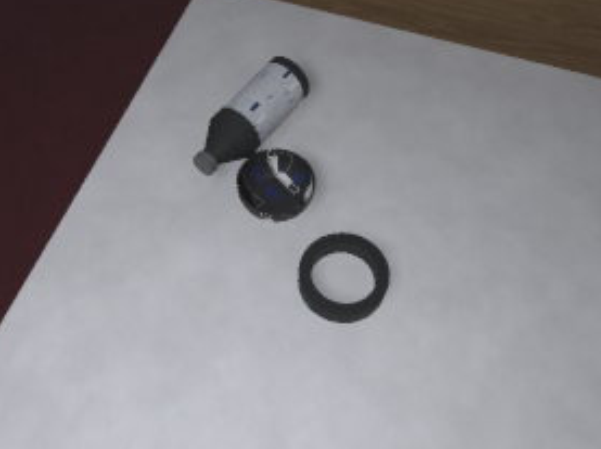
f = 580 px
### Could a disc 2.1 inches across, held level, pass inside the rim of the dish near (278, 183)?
yes

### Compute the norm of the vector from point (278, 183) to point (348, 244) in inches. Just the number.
5.1

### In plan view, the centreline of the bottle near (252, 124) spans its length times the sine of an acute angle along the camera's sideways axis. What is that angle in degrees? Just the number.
32

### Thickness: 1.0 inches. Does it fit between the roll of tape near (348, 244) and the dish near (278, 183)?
yes

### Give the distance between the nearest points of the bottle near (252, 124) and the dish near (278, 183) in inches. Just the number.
0.4

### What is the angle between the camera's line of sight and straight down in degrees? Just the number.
30

